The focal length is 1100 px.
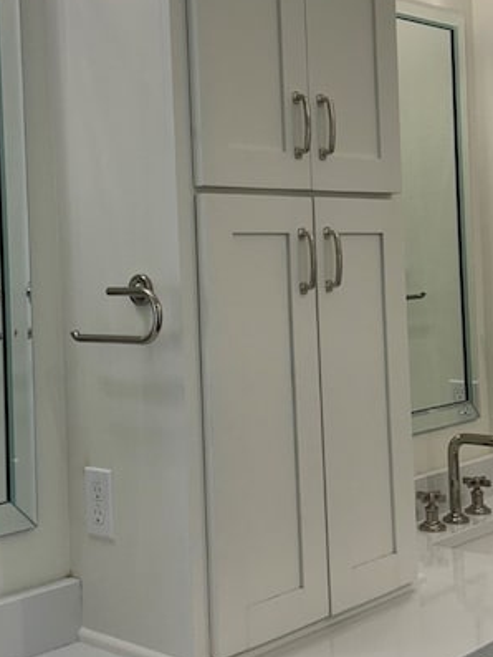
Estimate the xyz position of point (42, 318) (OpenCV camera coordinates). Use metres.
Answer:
(-0.34, -0.02, 1.85)

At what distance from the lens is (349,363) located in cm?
196

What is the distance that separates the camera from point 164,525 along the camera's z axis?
1.73 m

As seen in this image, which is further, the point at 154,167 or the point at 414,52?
the point at 414,52

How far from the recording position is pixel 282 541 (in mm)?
1822

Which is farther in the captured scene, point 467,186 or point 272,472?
point 467,186

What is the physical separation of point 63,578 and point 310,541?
0.42m

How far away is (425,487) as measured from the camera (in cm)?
266

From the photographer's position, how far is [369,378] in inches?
78.8

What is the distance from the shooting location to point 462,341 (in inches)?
111

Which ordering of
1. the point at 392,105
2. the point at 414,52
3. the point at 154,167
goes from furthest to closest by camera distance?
the point at 414,52 > the point at 392,105 > the point at 154,167

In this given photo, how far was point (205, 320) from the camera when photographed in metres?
1.69

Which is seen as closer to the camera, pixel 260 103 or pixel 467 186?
pixel 260 103

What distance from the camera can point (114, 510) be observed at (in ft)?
5.93

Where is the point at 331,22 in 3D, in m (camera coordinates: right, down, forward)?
(0.15, -0.54, 1.90)

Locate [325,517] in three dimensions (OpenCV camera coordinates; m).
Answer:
(0.13, 0.32, 1.90)

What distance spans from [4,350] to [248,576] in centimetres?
53

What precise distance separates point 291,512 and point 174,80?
2.39 feet

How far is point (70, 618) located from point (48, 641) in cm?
5

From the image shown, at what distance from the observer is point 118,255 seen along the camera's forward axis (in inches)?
69.1

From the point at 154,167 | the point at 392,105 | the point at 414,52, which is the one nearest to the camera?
the point at 154,167

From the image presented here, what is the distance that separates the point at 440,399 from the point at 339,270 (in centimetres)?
95

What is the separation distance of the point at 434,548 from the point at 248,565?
0.76 m
